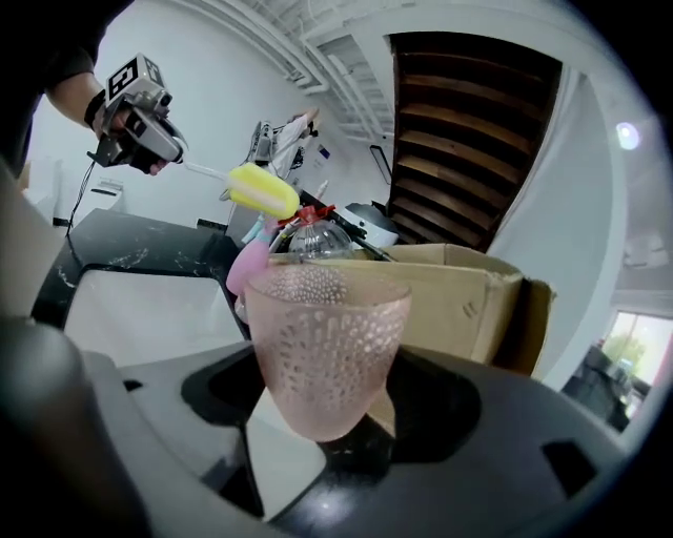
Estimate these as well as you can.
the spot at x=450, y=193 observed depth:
1342 mm
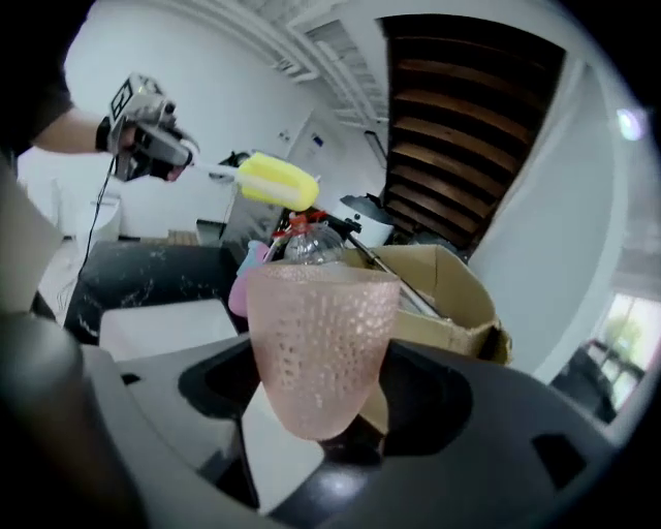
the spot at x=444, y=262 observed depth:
436 mm
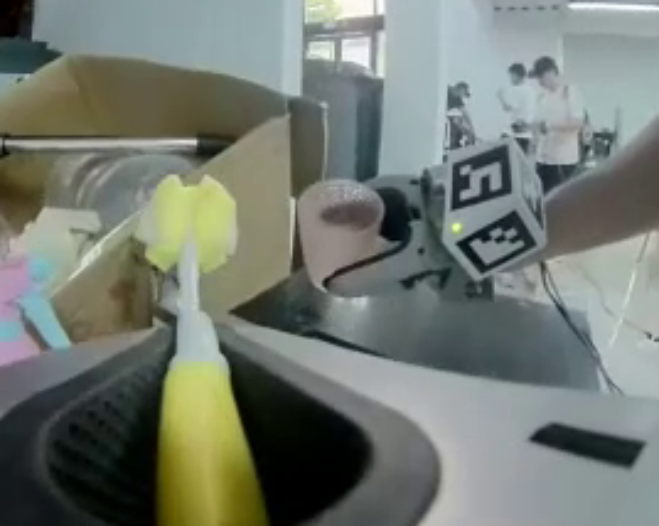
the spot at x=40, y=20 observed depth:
1244 mm
